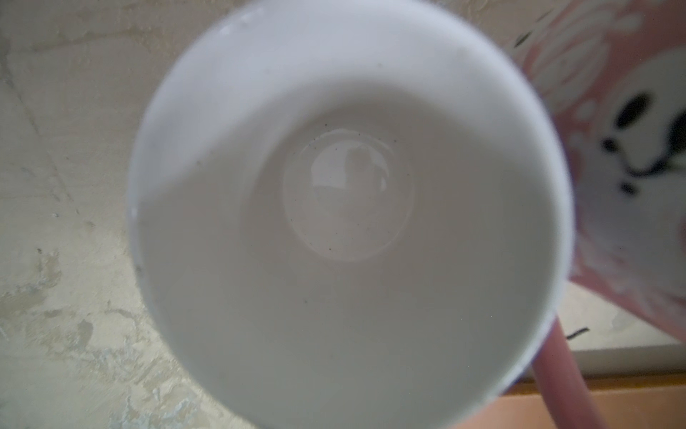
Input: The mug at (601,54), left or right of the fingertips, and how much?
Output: 1.9 in right
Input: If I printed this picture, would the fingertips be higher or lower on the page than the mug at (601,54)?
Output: lower
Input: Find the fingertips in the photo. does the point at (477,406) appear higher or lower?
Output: lower
